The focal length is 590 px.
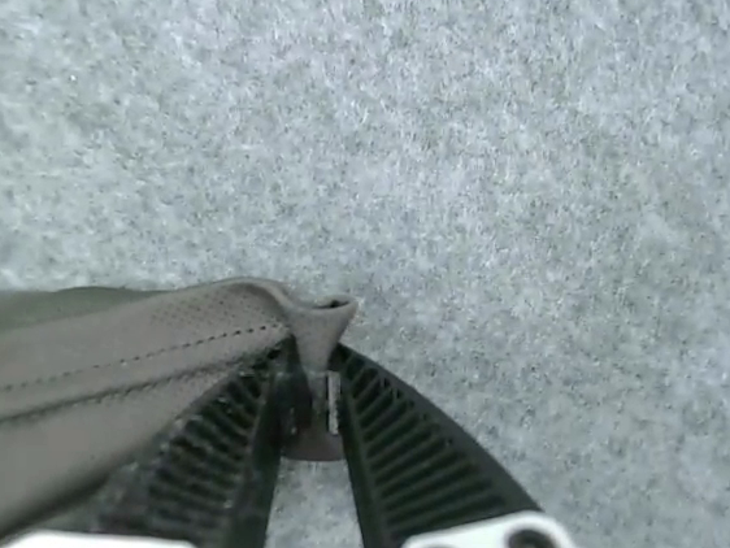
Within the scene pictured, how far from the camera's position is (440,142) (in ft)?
0.523

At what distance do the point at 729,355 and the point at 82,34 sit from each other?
0.642 feet

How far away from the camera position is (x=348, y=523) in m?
0.152

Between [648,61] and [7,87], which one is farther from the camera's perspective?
[648,61]

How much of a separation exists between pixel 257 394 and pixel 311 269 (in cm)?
4.3

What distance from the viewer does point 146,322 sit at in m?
0.130

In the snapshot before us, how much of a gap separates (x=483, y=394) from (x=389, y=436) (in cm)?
6.5

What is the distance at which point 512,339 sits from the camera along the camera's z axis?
6.39 inches

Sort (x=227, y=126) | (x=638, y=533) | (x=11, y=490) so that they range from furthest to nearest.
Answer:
(x=638, y=533) > (x=227, y=126) > (x=11, y=490)

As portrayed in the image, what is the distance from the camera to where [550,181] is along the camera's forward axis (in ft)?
0.544

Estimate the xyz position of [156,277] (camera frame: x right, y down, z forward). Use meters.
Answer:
(-0.051, 0.001, 0.143)

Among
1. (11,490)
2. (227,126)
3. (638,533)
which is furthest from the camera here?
(638,533)

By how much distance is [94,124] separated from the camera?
141mm

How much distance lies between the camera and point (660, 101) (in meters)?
0.173

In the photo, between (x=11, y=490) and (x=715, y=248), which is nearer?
(x=11, y=490)

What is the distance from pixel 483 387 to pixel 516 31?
0.098 metres

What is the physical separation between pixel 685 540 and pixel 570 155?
0.115 metres

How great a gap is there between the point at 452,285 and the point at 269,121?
0.064m

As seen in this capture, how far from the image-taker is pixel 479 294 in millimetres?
161

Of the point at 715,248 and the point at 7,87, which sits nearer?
the point at 7,87

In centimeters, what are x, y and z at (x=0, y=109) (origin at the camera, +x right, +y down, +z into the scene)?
(-8.5, -3.9, 13.7)

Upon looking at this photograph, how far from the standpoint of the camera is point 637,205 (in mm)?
171

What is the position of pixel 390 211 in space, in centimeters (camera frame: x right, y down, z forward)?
(0.7, -1.7, 15.6)
